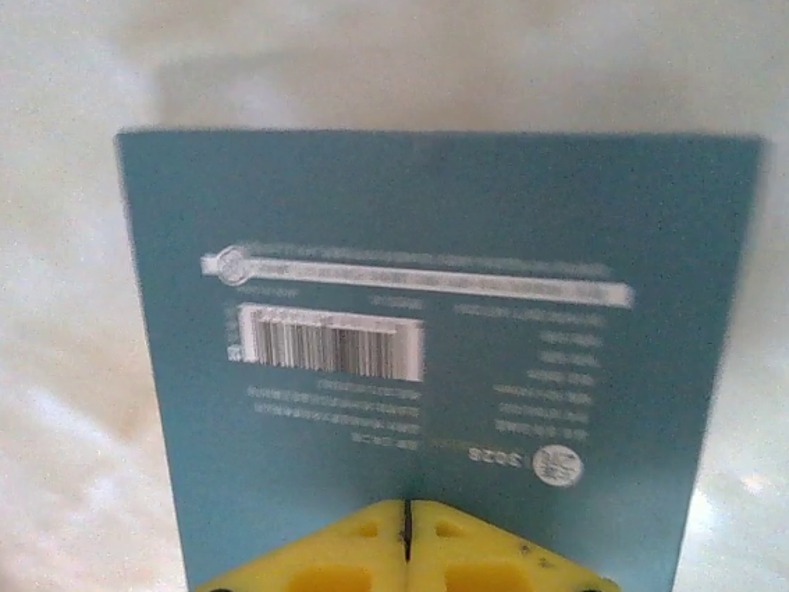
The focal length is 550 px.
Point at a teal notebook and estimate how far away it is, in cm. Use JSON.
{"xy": [476, 323], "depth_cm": 8.0}
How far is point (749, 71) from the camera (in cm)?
7.2
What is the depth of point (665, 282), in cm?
7.2
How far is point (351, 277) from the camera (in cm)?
8.2
